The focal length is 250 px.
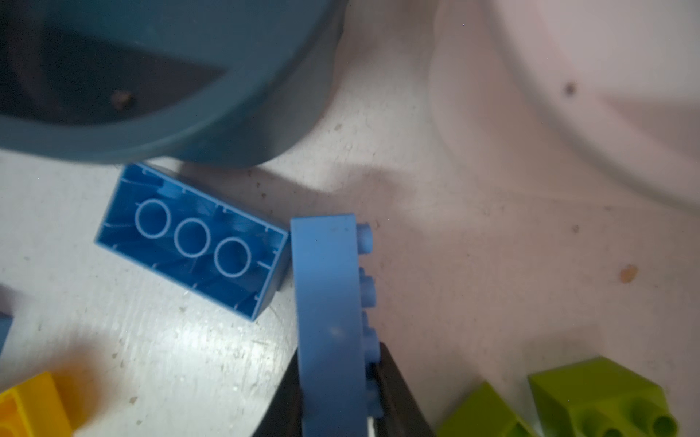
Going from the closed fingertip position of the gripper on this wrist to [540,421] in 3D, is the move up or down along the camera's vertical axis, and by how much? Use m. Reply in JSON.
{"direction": "down", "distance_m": 0.027}

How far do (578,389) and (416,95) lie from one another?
0.12 metres

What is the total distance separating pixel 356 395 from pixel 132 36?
161 millimetres

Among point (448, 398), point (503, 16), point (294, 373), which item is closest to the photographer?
point (503, 16)

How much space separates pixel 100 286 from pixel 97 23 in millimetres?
111

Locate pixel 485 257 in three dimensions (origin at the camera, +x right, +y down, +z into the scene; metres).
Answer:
(0.063, 0.016, 0.103)

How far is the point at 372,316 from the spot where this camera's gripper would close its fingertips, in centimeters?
2.3

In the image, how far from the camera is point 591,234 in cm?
10.1

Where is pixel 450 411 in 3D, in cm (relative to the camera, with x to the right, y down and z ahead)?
(4.8, 7.6, 10.3)

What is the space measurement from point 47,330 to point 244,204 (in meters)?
0.11

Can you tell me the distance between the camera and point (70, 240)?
0.11m

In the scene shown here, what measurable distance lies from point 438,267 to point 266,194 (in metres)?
0.08

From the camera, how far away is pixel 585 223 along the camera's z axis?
0.331ft

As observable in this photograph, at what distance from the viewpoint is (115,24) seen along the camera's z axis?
0.357 ft

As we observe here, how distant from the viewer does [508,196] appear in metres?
0.10

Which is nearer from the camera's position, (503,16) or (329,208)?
(503,16)

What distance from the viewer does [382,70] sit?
4.09 inches

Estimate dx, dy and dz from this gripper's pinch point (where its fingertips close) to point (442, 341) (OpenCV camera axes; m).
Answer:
(0.046, -0.001, 0.009)

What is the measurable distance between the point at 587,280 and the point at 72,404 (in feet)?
0.76

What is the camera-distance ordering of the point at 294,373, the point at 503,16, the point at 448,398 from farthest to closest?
the point at 448,398
the point at 294,373
the point at 503,16

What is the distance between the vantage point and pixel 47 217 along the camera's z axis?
11.3 cm

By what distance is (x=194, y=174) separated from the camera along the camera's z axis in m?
0.11

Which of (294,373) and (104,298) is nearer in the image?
(294,373)

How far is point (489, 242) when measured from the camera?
0.337 ft

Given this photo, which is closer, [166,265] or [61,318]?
[166,265]

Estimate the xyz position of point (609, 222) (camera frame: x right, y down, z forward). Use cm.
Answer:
(11.2, 0.2, 10.0)

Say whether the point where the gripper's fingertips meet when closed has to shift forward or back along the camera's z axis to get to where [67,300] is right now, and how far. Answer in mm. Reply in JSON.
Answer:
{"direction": "forward", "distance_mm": 18}
